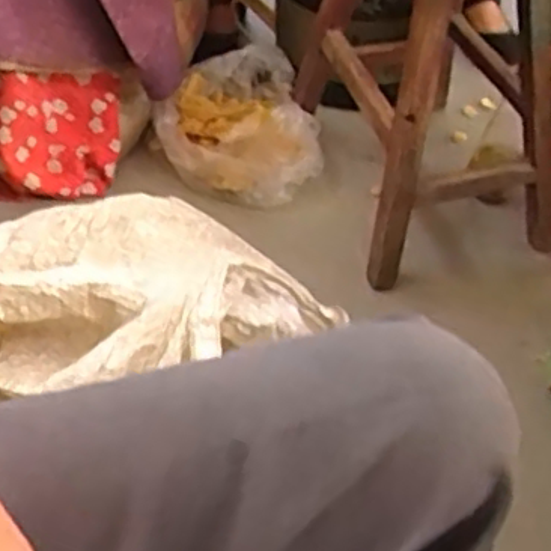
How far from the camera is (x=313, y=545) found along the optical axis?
0.381 metres

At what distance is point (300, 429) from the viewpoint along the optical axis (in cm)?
37.3

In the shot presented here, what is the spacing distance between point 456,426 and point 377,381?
4.0 cm

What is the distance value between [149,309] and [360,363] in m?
0.253

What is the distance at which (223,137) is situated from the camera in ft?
3.955

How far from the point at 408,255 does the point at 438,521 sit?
864mm

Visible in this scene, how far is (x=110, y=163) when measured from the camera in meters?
1.209

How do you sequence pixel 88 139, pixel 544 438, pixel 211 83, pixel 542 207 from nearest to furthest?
pixel 544 438 < pixel 542 207 < pixel 88 139 < pixel 211 83

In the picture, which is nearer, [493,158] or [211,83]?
[493,158]

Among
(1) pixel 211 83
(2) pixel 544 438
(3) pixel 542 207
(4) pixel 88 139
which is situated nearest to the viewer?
(2) pixel 544 438

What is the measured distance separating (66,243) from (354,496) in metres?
0.469

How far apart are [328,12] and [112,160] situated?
389mm

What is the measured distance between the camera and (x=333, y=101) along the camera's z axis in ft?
4.550

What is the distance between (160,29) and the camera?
3.702 feet

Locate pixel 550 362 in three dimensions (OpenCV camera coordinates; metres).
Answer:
(0.314, 0.099, 0.980)

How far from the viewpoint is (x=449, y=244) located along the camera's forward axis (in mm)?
1227

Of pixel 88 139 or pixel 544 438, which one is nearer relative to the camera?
pixel 544 438

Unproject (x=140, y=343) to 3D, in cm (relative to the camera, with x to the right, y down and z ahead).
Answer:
(-9.2, 4.7, 59.4)

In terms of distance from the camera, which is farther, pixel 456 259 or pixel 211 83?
pixel 211 83

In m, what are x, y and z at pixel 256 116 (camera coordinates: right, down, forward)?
(-0.027, -0.224, 1.211)

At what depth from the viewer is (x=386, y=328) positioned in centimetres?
41.1

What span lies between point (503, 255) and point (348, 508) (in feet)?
2.848

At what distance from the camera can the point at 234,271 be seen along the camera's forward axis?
618 millimetres
